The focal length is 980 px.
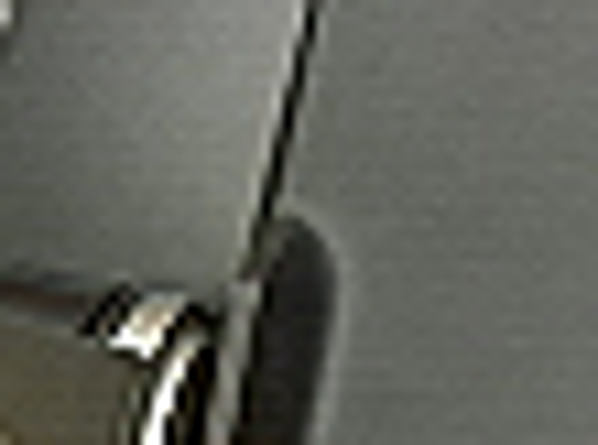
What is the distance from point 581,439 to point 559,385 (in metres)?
0.022

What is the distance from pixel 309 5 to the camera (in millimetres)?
496

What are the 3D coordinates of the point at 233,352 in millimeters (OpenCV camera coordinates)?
(-26, 52, 389)

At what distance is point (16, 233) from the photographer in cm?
48.2

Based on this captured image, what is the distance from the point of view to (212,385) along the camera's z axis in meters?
0.390

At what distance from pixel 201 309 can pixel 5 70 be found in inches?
8.09

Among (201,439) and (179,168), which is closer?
(201,439)

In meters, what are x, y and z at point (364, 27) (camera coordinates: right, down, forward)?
(0.026, -0.085, 0.457)

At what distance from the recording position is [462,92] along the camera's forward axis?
1.453 feet

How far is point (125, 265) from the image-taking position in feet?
1.516

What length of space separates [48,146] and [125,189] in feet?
0.170

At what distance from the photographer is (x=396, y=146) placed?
1.430 feet

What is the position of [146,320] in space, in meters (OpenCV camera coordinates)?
(-0.058, 0.037, 0.373)

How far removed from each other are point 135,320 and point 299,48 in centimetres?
17.5

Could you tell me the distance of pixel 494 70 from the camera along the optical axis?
0.445 metres

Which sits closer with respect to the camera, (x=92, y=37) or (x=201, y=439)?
(x=201, y=439)

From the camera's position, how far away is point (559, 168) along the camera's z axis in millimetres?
429

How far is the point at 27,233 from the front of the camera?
48.2cm

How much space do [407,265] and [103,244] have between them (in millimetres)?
146

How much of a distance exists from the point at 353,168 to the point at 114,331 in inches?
5.11
